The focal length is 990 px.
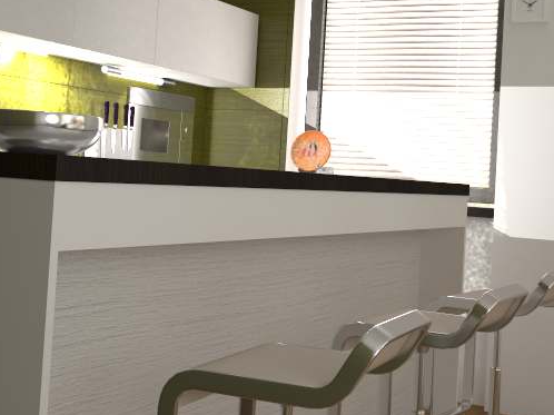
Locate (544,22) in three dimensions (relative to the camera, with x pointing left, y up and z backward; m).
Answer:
(-1.34, 0.93, -4.94)

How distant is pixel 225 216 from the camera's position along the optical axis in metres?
2.59

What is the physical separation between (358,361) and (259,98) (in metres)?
4.12

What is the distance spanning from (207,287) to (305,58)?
3.15 metres

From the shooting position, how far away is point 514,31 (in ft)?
16.4

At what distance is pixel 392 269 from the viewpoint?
435cm

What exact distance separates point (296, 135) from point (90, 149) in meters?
1.45

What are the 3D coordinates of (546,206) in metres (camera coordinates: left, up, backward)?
(-1.33, 0.01, -4.94)

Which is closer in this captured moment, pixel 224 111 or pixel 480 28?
pixel 480 28

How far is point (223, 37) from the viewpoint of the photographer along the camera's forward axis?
17.8 feet

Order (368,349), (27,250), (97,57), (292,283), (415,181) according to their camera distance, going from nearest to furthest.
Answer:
(368,349)
(27,250)
(292,283)
(415,181)
(97,57)

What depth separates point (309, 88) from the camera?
5.82 m

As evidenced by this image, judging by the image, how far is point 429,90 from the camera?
552 centimetres

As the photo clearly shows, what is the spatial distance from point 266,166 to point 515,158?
1474 millimetres

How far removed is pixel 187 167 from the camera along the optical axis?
7.87 ft

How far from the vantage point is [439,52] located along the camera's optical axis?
550 centimetres

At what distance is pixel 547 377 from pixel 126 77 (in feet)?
8.57

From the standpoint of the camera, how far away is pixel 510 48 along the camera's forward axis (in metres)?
5.02

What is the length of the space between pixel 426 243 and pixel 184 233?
2.43 meters

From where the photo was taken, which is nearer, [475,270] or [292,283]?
[292,283]

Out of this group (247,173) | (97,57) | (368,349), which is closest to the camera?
(368,349)

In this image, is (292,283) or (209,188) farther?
(292,283)

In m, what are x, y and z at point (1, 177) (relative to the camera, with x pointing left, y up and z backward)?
(0.57, 0.06, -2.03)
